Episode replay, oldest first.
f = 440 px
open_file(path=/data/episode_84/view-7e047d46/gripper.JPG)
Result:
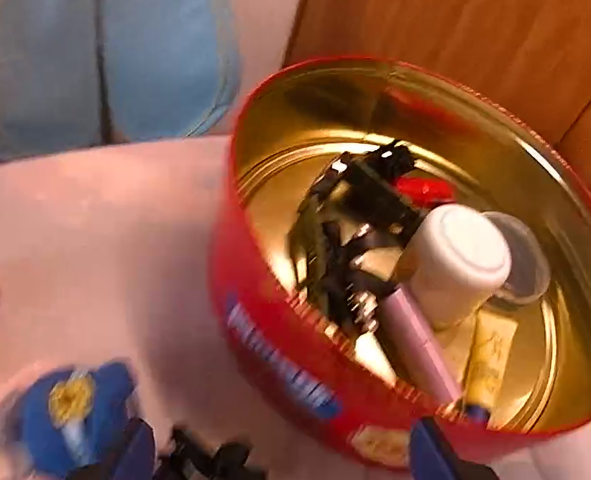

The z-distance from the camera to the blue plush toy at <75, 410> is 15 centimetres.
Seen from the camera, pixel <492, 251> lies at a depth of 24 centimetres.
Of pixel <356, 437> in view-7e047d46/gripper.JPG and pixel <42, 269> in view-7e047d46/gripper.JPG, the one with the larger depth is pixel <42, 269> in view-7e047d46/gripper.JPG.
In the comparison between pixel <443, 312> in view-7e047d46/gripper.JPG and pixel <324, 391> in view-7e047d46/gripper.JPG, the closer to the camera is pixel <324, 391> in view-7e047d46/gripper.JPG.
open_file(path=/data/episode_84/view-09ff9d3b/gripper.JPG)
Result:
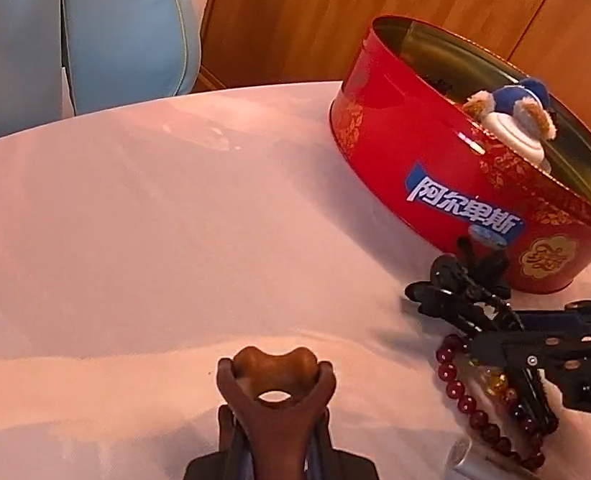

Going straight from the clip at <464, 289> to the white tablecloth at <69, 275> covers 19 centimetres.
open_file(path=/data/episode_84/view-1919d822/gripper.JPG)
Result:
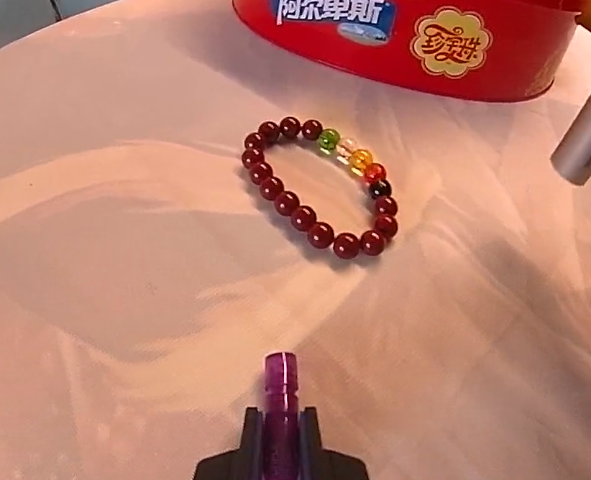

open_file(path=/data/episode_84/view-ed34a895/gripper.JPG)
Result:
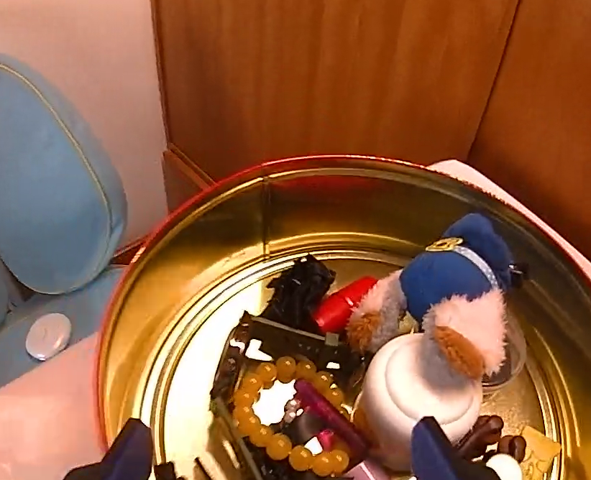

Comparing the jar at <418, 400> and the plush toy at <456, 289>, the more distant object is the plush toy.
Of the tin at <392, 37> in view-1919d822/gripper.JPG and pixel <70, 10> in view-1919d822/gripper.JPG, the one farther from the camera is pixel <70, 10> in view-1919d822/gripper.JPG.
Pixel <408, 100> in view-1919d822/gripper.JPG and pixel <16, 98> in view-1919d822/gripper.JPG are 23 centimetres apart.
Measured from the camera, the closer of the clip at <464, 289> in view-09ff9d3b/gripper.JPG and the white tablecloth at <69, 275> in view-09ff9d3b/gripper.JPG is the white tablecloth.
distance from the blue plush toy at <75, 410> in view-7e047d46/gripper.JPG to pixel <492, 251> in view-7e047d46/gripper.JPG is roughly 23 centimetres
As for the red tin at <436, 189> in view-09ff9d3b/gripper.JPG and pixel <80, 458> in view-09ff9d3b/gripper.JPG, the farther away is the red tin at <436, 189> in view-09ff9d3b/gripper.JPG.
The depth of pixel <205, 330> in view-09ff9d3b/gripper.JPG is 19 centimetres.
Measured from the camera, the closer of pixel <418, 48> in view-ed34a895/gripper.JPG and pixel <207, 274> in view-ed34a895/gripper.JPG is pixel <207, 274> in view-ed34a895/gripper.JPG.
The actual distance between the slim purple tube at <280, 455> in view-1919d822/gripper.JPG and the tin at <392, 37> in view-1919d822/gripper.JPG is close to 21 centimetres.
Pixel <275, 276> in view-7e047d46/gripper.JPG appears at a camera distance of 16 centimetres.
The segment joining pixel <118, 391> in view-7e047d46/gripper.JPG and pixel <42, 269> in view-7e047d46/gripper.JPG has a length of 13 centimetres.
